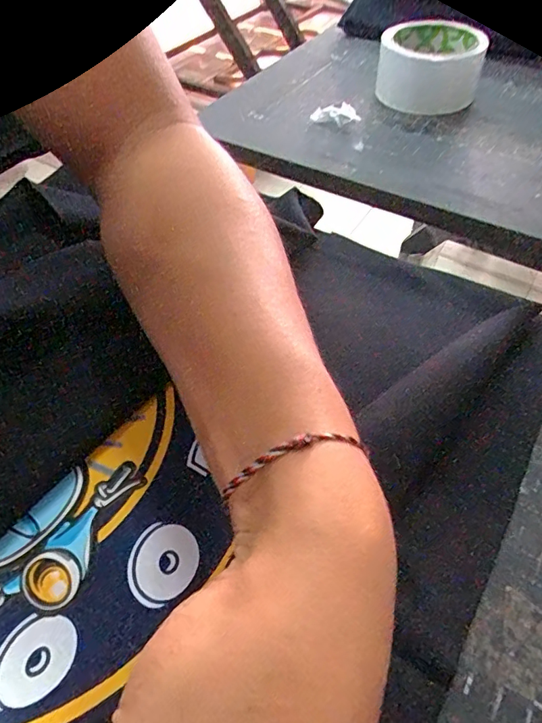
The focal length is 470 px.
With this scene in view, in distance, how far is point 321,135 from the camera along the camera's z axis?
425 mm

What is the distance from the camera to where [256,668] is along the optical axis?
0.098 metres

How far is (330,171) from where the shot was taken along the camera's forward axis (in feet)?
1.297

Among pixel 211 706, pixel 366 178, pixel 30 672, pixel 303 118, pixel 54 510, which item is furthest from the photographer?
pixel 303 118

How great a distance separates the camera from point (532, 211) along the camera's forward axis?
412 millimetres

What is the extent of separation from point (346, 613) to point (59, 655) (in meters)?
0.124

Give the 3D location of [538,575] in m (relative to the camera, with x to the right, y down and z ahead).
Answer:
(0.107, 0.085, 0.187)

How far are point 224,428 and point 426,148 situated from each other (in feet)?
1.194

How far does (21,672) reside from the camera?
167 millimetres

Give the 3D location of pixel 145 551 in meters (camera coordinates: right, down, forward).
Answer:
(-0.051, 0.078, 0.192)

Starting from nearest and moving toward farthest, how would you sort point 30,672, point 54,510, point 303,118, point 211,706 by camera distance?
point 211,706 < point 30,672 < point 54,510 < point 303,118

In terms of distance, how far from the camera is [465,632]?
17.5 cm

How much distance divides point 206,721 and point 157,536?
107 mm

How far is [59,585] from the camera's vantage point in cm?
18.6

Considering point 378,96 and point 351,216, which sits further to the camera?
point 378,96

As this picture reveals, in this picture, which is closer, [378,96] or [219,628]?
[219,628]

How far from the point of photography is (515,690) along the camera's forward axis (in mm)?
165

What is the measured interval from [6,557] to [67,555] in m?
0.027

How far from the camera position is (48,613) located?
7.06 inches

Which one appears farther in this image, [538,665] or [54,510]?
[54,510]

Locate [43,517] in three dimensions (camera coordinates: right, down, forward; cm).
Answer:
(-9.8, 6.7, 20.3)

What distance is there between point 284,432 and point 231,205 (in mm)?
114

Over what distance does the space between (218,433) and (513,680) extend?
137mm
